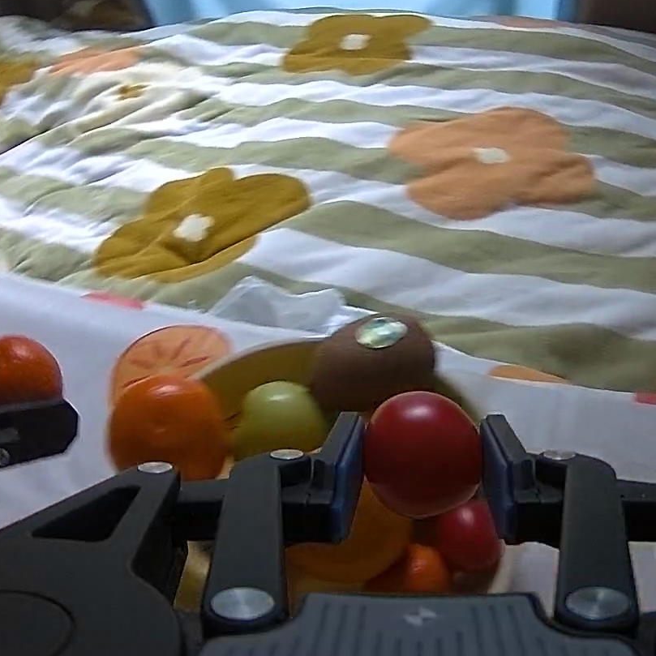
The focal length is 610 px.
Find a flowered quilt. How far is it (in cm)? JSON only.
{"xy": [587, 205], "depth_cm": 75.7}
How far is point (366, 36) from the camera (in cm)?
112.6
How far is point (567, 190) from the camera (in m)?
0.778
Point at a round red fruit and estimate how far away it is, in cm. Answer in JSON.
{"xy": [420, 443], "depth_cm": 12.8}
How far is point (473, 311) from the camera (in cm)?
63.8
